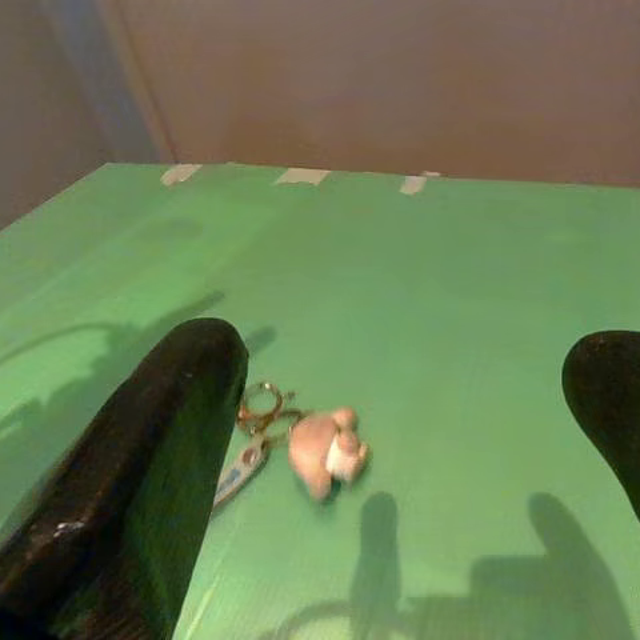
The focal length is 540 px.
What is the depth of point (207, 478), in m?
0.084
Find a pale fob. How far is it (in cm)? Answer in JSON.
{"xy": [327, 450], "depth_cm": 25.7}
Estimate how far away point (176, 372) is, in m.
0.079
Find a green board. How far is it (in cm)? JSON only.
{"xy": [428, 310], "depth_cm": 35.2}
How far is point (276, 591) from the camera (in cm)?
22.5
